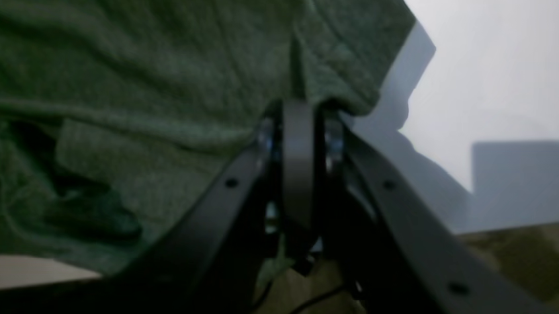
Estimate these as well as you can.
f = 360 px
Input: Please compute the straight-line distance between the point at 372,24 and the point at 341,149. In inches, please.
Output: 2.0 in
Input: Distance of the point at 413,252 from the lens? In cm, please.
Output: 6.1 cm
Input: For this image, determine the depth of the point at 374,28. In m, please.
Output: 0.119 m
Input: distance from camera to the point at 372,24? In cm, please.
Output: 11.8 cm
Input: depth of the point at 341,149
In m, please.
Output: 0.094 m
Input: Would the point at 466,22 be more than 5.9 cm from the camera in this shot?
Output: yes
